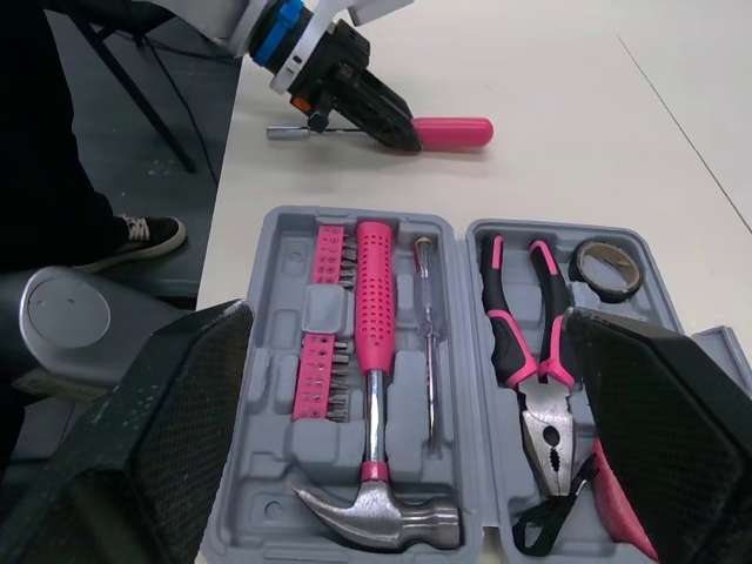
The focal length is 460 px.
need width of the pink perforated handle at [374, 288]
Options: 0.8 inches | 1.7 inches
0.8 inches
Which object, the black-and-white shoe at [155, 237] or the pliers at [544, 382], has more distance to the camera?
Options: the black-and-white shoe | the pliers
the black-and-white shoe
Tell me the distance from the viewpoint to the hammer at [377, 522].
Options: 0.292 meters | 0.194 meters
0.194 meters
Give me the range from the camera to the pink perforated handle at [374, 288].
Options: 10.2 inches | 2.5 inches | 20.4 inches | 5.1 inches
10.2 inches
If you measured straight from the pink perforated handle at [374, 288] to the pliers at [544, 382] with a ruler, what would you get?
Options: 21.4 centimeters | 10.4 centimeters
10.4 centimeters
